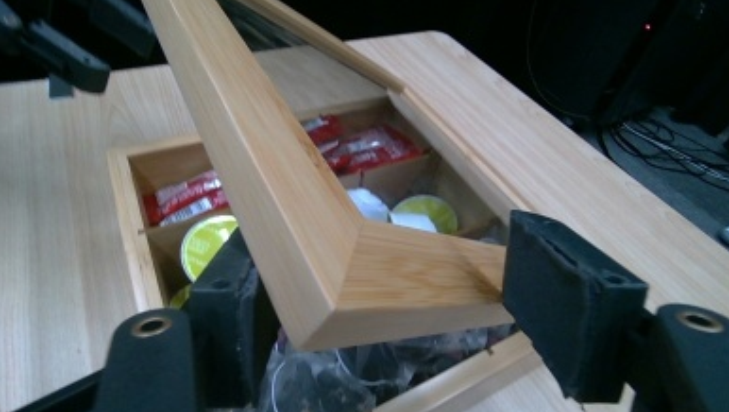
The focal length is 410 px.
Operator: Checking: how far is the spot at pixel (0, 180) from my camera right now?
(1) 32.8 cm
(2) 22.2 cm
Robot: 1
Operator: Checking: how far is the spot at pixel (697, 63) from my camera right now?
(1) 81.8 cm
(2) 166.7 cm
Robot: 2
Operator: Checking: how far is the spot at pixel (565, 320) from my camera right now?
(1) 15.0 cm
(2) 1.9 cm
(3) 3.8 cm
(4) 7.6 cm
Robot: 4
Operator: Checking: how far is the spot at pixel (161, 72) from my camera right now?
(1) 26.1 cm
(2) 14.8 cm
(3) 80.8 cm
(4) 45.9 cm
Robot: 4
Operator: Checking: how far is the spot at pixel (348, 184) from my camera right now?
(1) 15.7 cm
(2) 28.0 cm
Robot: 2
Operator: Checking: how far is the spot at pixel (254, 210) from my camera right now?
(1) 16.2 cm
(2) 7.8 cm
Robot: 2
